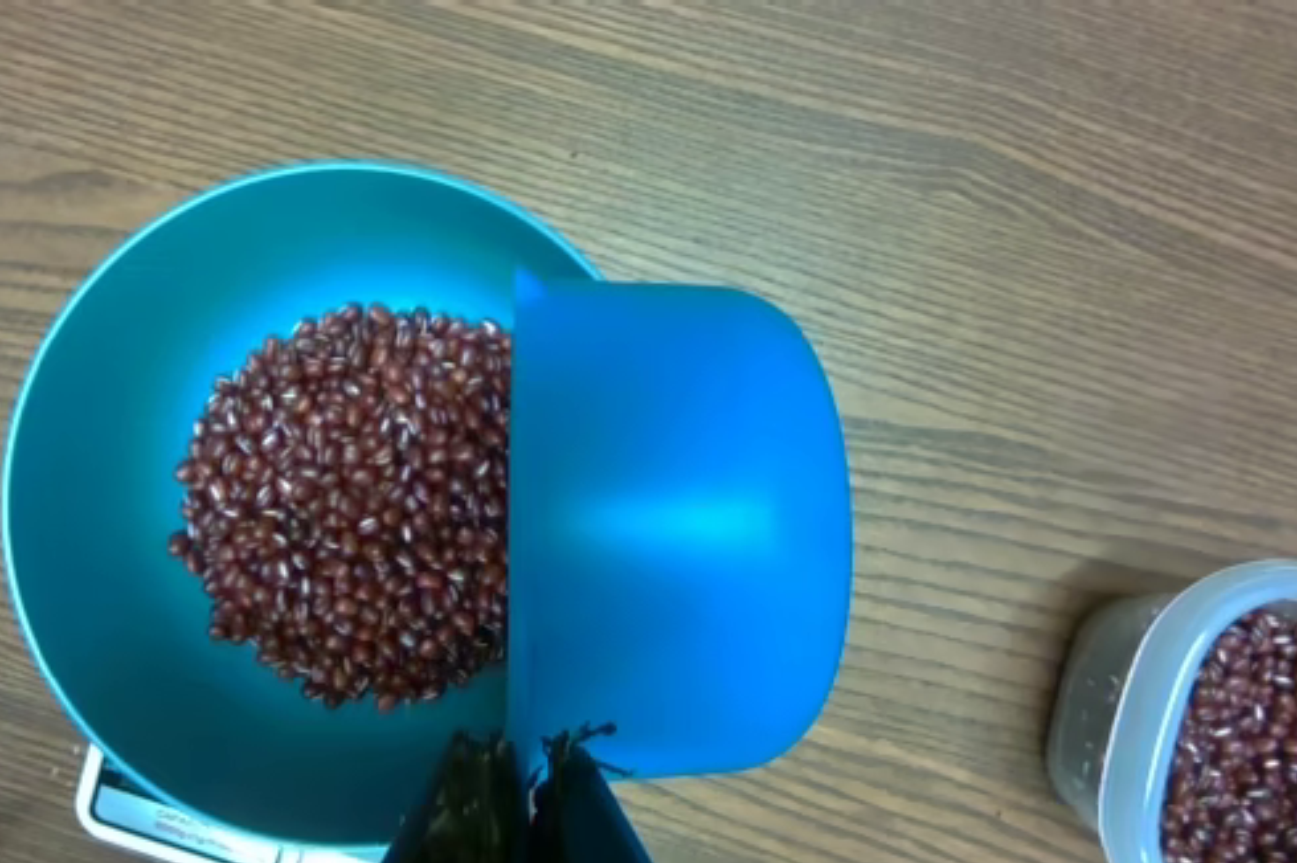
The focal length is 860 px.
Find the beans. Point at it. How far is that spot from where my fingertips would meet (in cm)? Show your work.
Where the fingertips would meet: at (538, 788), depth ≈ 9.5 cm
Beans: at (350, 504), depth ≈ 24.9 cm
Forward = object depth − fingertip depth = 24.9 − 9.5 = 15.4 cm
Right of the fingertips ≈ -5.5 cm
Down from the fingertips ≈ -2.6 cm
Total distance = √(forward² + right² + down²) = √(15.4² + (-5.5)² + (-2.6)²) = 16.6 cm
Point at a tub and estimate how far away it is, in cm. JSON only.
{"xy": [1237, 769], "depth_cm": 28.7}
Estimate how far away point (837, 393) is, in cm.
31.1
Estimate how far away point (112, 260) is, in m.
0.204
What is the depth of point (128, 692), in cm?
22.3
